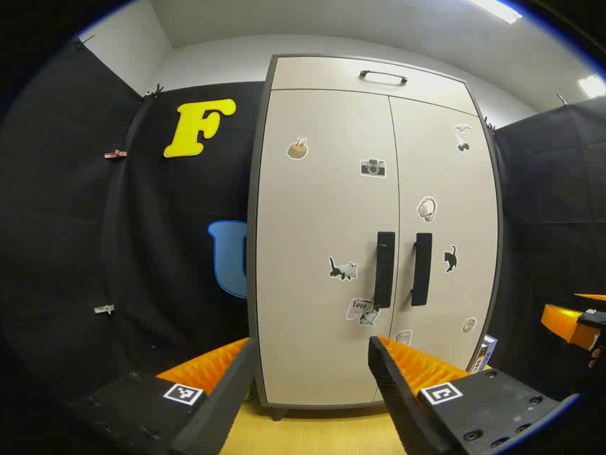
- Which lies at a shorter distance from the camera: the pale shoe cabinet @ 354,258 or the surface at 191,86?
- The pale shoe cabinet @ 354,258.
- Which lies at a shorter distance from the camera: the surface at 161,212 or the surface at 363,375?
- The surface at 363,375.
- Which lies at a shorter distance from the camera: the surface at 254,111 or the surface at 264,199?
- The surface at 264,199.
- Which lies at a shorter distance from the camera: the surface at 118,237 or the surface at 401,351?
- The surface at 401,351.
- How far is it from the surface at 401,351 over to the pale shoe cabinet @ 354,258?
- About 28.7 centimetres.
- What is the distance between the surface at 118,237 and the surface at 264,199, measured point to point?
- About 74.3 centimetres.
